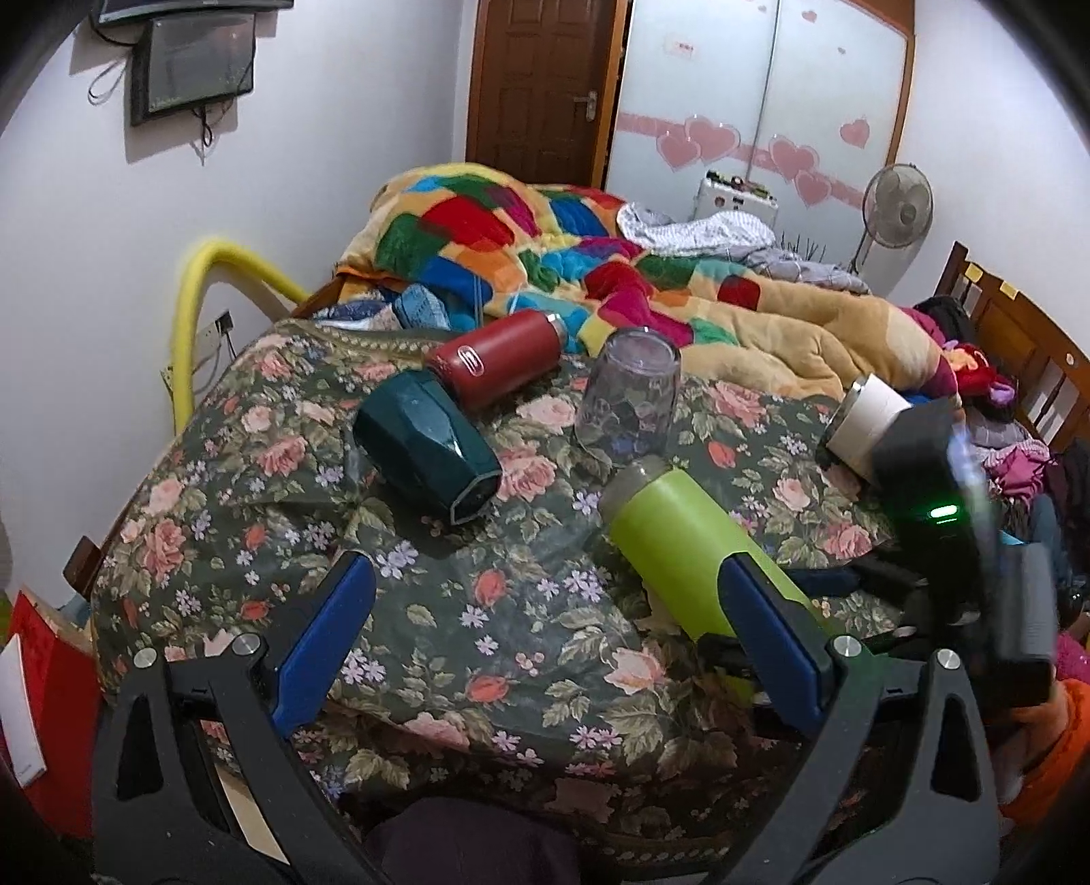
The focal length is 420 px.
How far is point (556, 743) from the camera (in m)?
0.18
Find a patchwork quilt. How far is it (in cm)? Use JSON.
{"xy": [580, 266], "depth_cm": 78.4}
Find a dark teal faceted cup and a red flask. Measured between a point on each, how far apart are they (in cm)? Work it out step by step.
Dark teal faceted cup: at (426, 448), depth ≈ 23.8 cm
Red flask: at (496, 363), depth ≈ 31.8 cm
Gap across the image ≈ 7.1 cm
Depth gap = 31.8 - 23.8 = 8.0 cm
Distance = √(gap across the image² + depth gap²) = √(7.1² + 8.0²) = 10.7 cm
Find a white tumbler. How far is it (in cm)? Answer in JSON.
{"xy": [871, 423], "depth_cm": 27.8}
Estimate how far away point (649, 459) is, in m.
0.24
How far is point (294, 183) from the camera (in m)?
1.11
